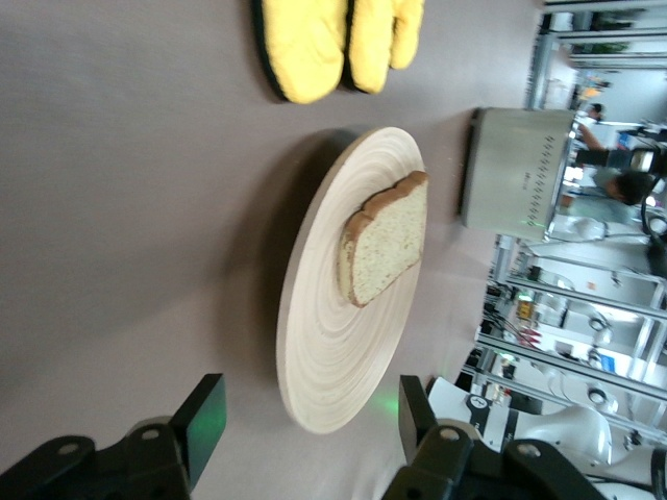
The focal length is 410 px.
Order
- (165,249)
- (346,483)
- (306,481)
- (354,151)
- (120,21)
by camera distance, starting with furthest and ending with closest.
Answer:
(346,483), (306,481), (354,151), (165,249), (120,21)

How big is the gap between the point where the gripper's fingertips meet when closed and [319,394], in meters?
0.22

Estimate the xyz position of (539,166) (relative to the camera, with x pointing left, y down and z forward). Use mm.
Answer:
(-371, -162, 736)

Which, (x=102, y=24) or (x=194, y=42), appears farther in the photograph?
(x=194, y=42)

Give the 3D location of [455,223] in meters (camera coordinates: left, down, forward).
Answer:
(-0.255, -0.067, 0.866)

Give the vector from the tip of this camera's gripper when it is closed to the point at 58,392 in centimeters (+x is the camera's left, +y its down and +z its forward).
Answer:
(12.6, 0.5, 3.1)

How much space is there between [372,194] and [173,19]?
246 mm

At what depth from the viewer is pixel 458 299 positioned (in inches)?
42.95

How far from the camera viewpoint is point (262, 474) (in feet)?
1.25

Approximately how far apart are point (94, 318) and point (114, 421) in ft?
0.22

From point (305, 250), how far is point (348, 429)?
1.254 ft

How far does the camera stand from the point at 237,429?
1.091ft

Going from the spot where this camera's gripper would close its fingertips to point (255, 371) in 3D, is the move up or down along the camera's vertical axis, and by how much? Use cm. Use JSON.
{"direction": "down", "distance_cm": 3.6}

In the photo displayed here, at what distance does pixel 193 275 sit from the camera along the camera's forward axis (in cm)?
25.5

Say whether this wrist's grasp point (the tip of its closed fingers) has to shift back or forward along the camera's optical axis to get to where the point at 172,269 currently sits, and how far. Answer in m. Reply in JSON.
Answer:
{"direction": "forward", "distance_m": 0.075}

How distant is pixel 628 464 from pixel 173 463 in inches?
34.92

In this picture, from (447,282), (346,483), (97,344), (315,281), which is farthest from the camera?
(447,282)

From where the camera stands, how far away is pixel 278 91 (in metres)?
0.28

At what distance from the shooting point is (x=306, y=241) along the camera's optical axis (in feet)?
0.90

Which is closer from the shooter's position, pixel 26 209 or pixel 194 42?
pixel 26 209

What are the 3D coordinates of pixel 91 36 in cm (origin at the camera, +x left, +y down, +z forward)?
(10.7, -9.4, 17.4)

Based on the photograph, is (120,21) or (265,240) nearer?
(120,21)

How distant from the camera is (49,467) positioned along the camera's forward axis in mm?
97

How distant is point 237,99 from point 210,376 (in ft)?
0.58

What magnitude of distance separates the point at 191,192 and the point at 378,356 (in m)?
0.33

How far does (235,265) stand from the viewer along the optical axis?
287 millimetres

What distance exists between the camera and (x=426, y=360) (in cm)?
91.0
